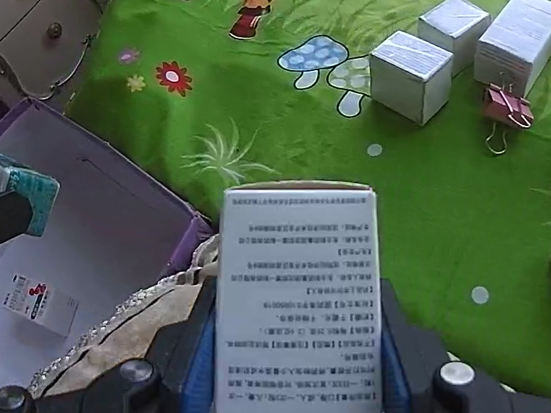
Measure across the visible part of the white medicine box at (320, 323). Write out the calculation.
Actual span ≈ 3.9 cm
Edges: (216, 323), (382, 323)
Span in the image = 382 - 216 = 166 px
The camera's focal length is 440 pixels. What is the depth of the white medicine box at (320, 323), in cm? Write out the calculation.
Depth = focal length · actual span / span in the image = 440 · 3.9 / 166 = 10.3 cm
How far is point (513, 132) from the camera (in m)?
0.265
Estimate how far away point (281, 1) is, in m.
0.396
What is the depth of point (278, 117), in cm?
30.9
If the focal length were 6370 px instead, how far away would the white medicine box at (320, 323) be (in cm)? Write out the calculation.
Depth = focal length · actual span / span in the image = 6370 · 3.9 / 166 = 149.7 cm
